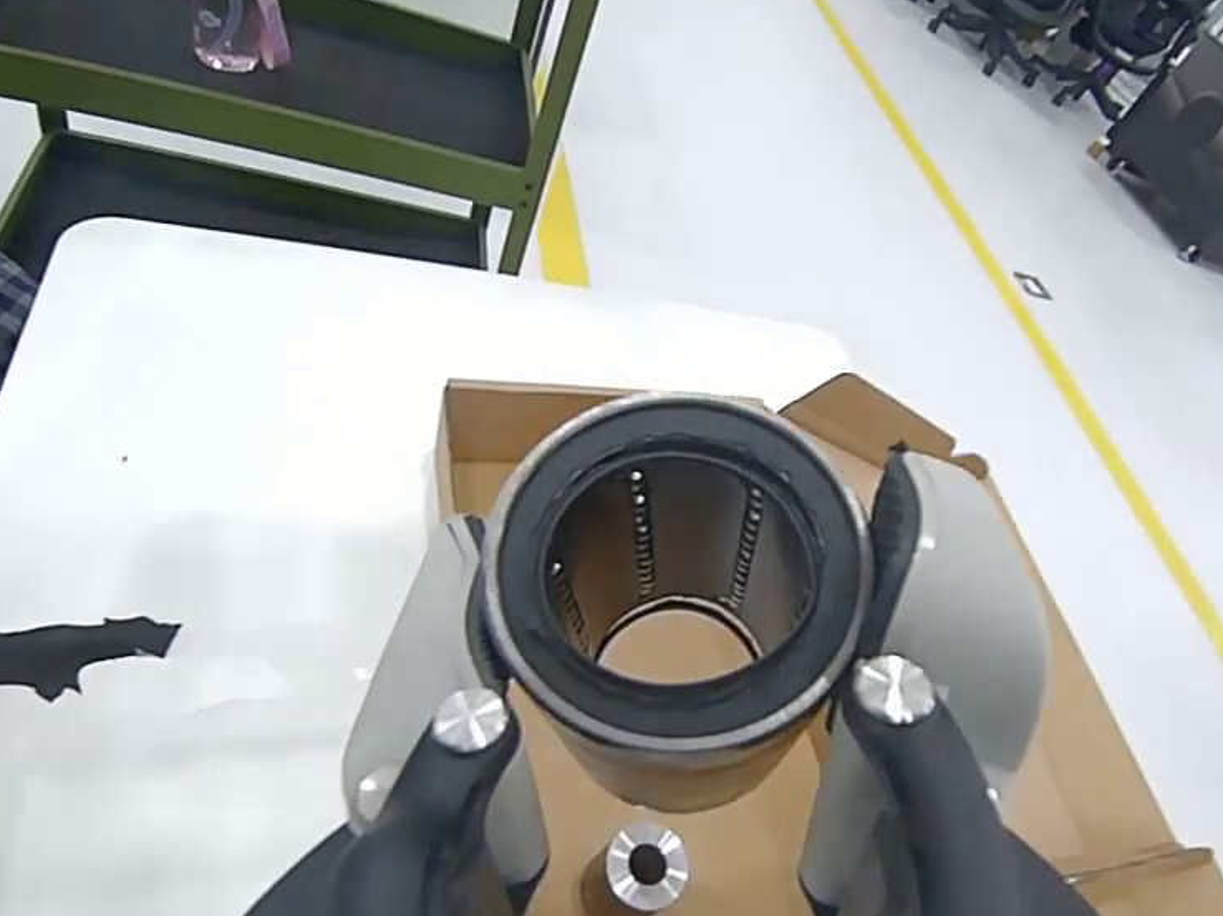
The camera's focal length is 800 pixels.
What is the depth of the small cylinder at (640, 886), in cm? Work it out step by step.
Actual span ≈ 3.6 cm
Edge pixels: (603, 850), (662, 908)
Span in pixels = √((662 − 603)² + (908 − 850)²) = 83 px
Depth = focal length × actual span / span in pixels = 800 × 3.6 / 83 = 34.7 cm
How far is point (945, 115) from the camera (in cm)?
291.2
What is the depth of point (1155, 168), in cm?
310.4
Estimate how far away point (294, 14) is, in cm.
100.9
